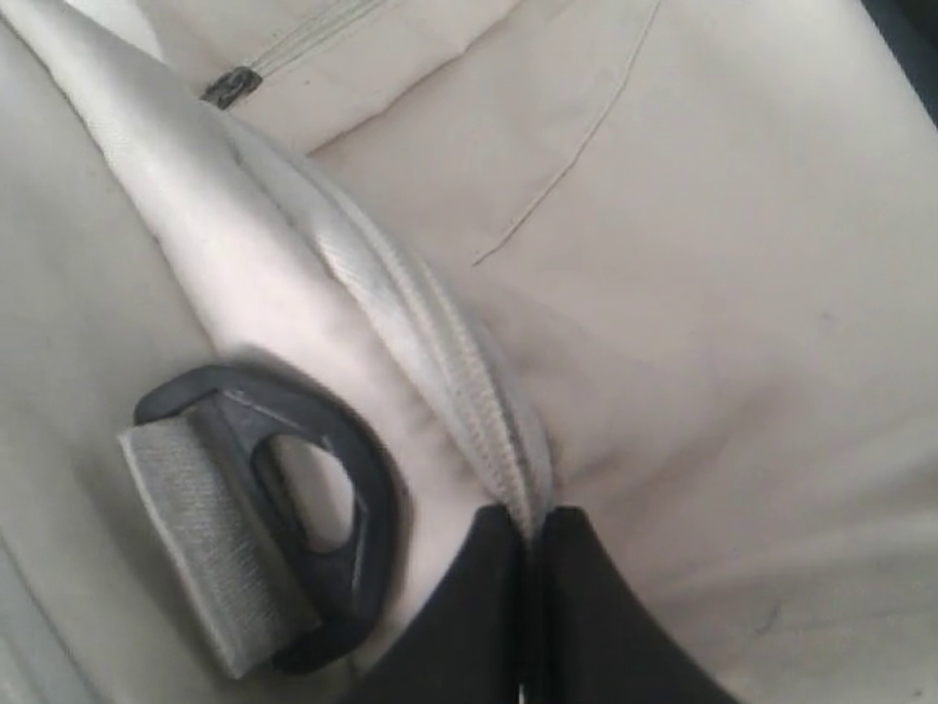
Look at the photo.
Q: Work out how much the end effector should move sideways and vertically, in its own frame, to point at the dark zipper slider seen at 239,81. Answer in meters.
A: In the gripper frame, pointing the fingers straight at the dark zipper slider seen at 239,81 calls for a shift of 0.101m to the left and 0.062m up.
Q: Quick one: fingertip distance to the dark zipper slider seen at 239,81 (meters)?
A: The dark zipper slider seen at 239,81 sits 0.234m from the gripper's fingertips.
